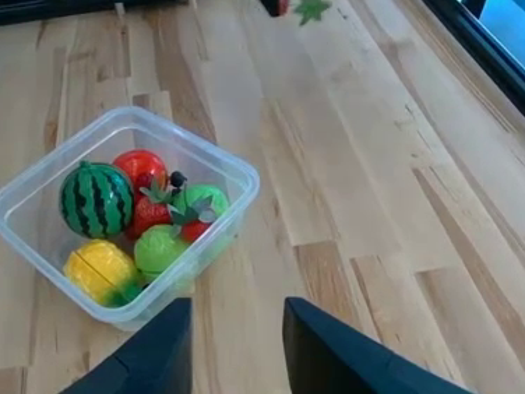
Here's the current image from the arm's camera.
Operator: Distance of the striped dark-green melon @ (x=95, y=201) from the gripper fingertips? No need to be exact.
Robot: 28 centimeters.
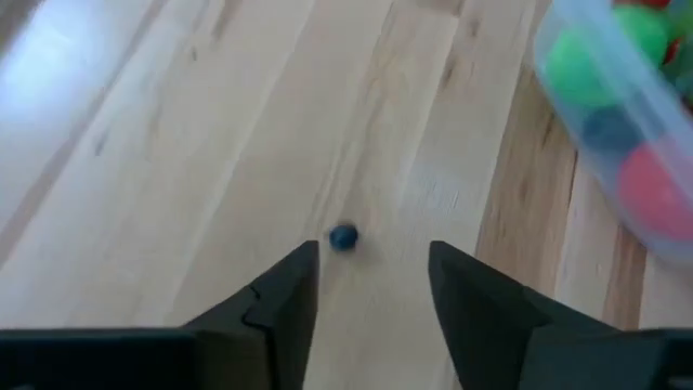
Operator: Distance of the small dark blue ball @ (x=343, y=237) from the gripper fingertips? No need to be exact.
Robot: 7 centimeters.
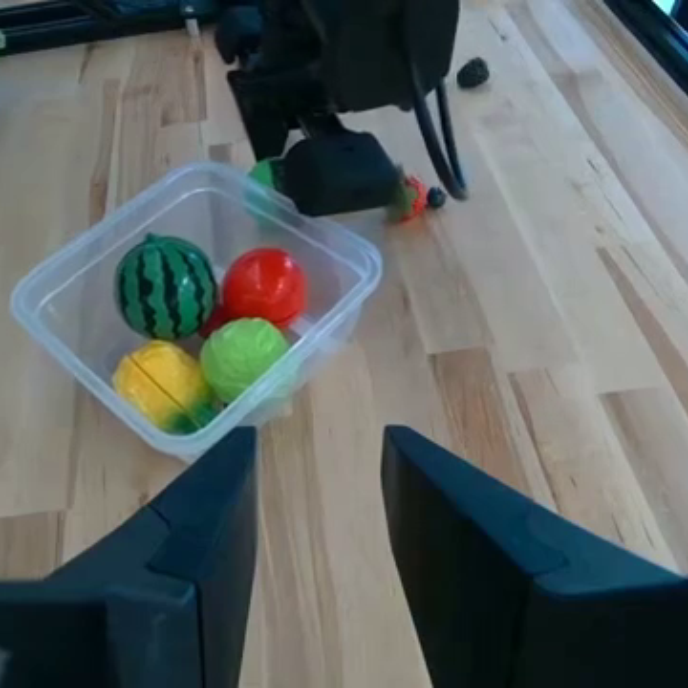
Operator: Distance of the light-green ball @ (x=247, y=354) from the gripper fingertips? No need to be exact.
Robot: 25 centimeters.
